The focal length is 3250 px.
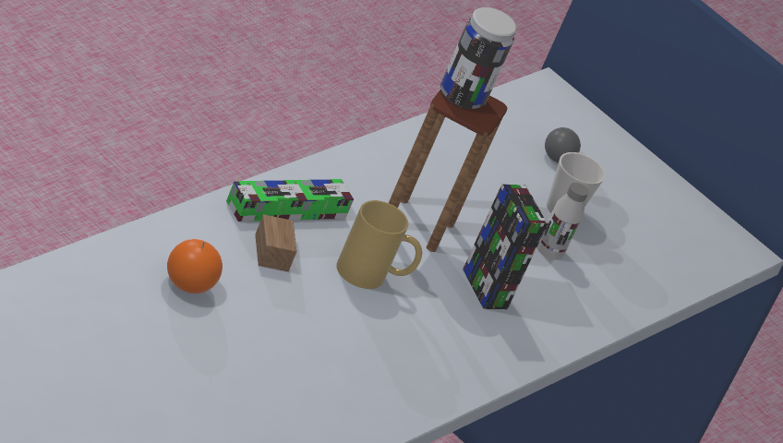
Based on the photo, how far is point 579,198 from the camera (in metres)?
4.88

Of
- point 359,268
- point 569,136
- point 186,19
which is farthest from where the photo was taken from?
point 186,19

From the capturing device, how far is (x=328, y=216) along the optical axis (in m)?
4.82

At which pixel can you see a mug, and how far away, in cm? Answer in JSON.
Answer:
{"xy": [376, 245], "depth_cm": 467.2}

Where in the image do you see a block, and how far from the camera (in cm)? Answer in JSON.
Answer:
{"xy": [275, 243], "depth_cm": 466.3}

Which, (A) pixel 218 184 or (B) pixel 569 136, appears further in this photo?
(A) pixel 218 184

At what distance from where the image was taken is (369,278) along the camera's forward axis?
4708 millimetres

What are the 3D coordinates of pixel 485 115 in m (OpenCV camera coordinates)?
(0.137, -0.154, 4.747)

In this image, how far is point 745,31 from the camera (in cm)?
715.2

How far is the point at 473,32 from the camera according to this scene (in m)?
4.68

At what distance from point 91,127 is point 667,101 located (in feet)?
4.29

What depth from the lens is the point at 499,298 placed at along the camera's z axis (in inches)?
187.98

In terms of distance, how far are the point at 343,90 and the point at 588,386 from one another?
117.4cm

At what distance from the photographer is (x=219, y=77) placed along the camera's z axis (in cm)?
632.6

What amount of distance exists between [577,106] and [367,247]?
0.74 meters

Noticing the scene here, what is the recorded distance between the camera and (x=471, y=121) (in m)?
4.72

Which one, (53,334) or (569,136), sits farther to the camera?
(569,136)

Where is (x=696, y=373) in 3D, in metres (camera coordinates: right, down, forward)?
(0.499, 0.249, 5.323)

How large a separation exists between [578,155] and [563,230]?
173mm
